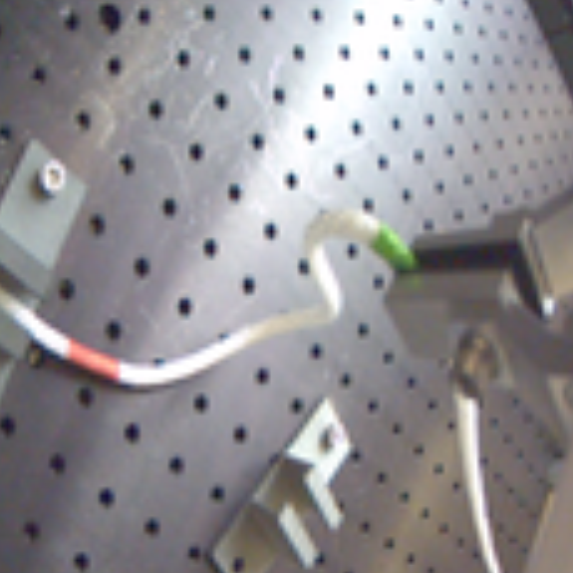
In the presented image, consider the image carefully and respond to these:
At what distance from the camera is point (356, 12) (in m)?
0.306

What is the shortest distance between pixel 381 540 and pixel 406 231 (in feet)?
0.478

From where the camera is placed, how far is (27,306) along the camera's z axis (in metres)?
0.186

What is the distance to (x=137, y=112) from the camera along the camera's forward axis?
0.224 metres

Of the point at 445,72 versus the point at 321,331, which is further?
the point at 445,72

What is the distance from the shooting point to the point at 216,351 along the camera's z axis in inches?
9.39

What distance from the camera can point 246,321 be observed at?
0.255 metres

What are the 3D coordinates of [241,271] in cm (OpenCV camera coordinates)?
(-2.2, -0.5, 25.4)

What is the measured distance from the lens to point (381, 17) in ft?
1.034

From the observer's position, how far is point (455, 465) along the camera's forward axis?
13.71 inches

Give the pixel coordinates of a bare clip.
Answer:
(301,505)

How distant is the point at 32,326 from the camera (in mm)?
183

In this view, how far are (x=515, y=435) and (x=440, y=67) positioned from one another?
0.228m

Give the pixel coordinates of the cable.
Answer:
(226, 346)

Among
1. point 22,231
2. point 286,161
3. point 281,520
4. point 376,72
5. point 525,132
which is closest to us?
point 22,231

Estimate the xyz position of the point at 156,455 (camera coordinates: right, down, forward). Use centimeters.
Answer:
(-5.8, 5.7, 22.6)

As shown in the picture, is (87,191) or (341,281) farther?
(341,281)

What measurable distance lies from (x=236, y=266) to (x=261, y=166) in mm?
41

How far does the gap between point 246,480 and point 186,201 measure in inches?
4.17
